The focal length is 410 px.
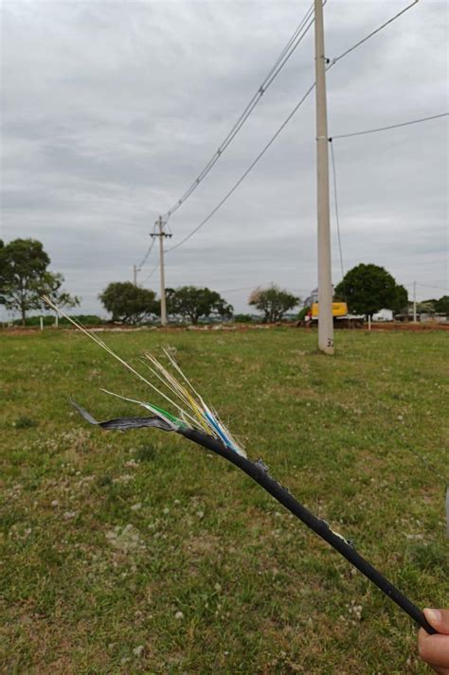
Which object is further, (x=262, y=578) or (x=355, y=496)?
(x=355, y=496)

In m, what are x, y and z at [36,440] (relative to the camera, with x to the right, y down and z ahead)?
(-2.25, 1.24, 4.89)

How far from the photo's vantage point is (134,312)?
56969 millimetres

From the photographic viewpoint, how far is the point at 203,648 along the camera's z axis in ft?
7.48

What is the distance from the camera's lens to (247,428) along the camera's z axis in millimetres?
5543

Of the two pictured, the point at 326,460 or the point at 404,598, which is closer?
the point at 404,598

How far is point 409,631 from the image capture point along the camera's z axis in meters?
2.38

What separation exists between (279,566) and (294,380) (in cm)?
551

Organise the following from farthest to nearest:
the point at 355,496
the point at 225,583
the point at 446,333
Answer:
the point at 446,333 > the point at 355,496 > the point at 225,583

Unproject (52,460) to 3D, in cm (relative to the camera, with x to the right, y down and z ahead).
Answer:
(-185, 132, 440)

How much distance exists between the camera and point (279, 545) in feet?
10.3

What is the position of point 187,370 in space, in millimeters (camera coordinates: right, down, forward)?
(-819, 726, 8953)

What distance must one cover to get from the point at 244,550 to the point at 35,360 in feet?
26.5

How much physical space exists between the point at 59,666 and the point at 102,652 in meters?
0.22

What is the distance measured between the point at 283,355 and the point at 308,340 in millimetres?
4879

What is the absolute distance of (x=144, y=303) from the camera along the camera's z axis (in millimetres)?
56719

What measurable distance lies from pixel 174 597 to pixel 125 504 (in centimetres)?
117

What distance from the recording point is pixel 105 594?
2.63m

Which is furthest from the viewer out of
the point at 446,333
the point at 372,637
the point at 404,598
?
the point at 446,333

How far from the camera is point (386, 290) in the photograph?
59.6 meters

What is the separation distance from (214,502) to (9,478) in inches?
79.8

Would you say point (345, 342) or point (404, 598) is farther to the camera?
point (345, 342)

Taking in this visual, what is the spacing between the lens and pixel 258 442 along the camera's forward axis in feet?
16.7
